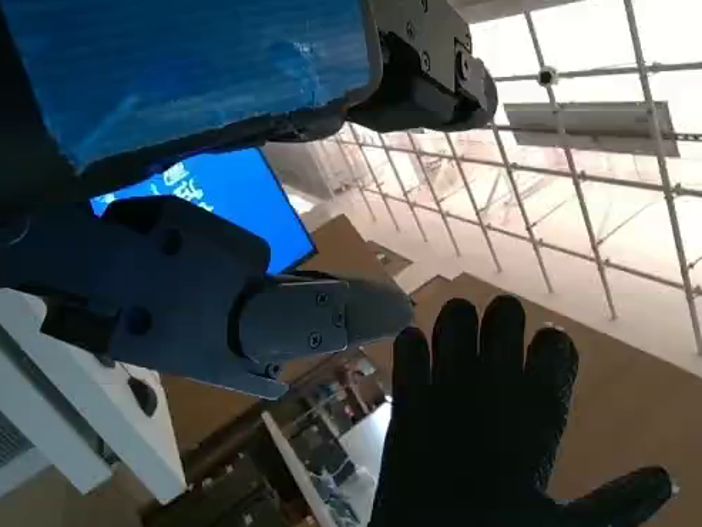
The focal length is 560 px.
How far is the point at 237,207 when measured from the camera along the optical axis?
1.20 meters

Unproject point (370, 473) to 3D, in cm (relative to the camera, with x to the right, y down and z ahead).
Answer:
(11.2, 114.6, 306.6)

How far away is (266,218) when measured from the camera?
124.4 centimetres

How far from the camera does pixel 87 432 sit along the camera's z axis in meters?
1.02

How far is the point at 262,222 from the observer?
124.2 centimetres

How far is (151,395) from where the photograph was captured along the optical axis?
1.17 m

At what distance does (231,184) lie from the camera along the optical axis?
1.18 metres

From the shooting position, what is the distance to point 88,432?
1028 mm

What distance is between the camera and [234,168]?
117.7 centimetres

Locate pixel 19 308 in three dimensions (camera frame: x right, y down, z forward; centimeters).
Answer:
(-50.5, 6.8, 87.7)

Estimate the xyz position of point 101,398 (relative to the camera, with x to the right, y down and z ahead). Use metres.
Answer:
(-0.422, 0.228, 0.974)

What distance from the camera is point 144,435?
103.7 centimetres
